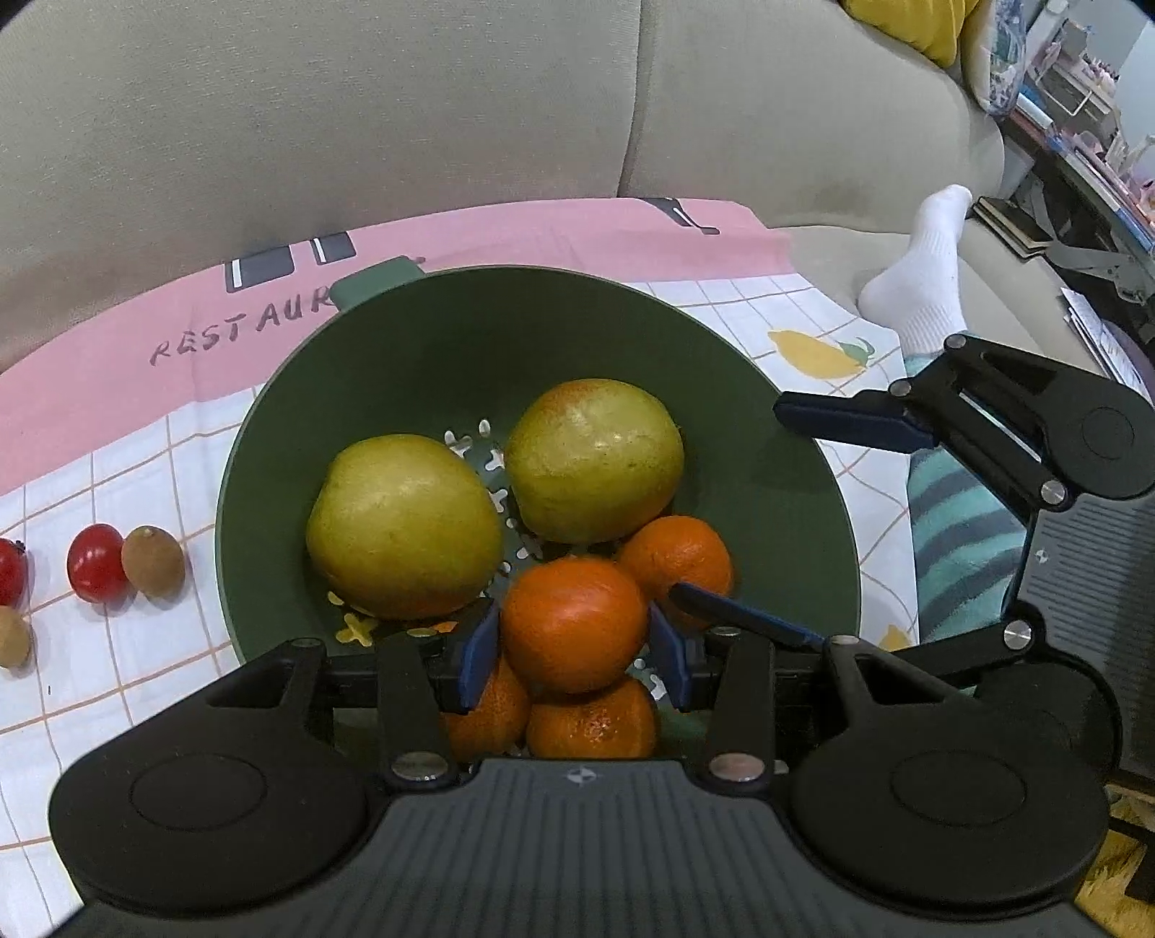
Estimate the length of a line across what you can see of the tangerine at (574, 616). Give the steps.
Physical size ≈ 3.8 cm
Edge pixels: (574, 556), (574, 693)
Size in pixels = 693 - 556 = 137 px
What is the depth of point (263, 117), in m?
0.227
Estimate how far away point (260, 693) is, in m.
0.076
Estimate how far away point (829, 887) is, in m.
0.036
